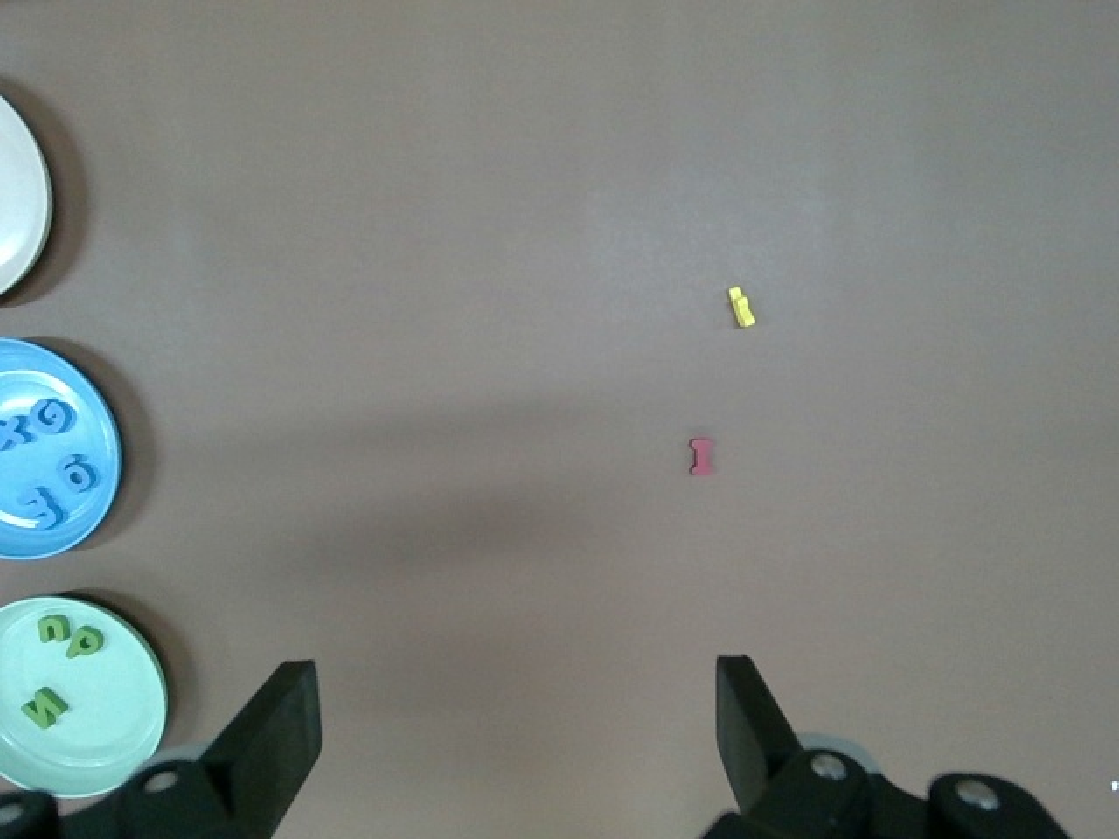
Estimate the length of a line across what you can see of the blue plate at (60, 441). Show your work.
True size ≈ 17.6 cm
Opposite edges: (61, 357), (61, 551)
Apparent size = 551 − 357 = 194 px
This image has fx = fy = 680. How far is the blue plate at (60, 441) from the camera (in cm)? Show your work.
Depth = focal length × true size ÷ apparent size = 680 × 17.6 ÷ 194 = 61.7 cm
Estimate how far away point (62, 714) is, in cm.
64.1
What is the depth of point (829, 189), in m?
0.551
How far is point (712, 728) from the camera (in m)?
0.624
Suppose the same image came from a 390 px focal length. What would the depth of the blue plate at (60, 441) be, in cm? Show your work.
Depth = focal length × true size ÷ apparent size = 390 × 17.6 ÷ 194 = 35.4 cm
